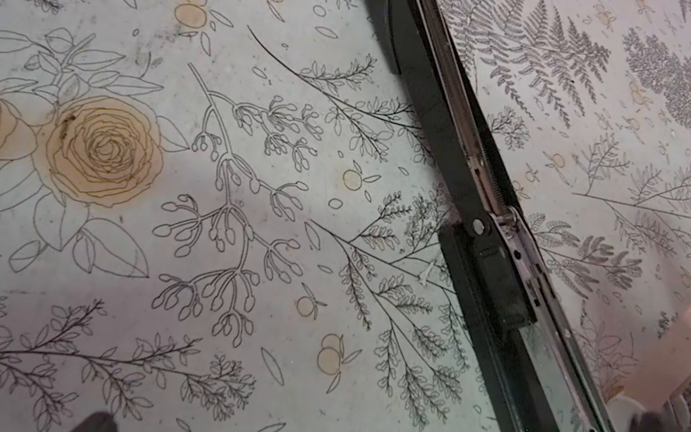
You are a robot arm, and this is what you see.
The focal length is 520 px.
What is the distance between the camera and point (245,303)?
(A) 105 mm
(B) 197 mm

B

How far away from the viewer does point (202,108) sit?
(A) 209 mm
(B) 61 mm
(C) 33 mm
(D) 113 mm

A

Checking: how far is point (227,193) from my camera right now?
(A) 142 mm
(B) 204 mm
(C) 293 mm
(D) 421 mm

B

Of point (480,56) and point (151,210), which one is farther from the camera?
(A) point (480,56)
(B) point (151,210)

A

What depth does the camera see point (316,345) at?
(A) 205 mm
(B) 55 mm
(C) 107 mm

A

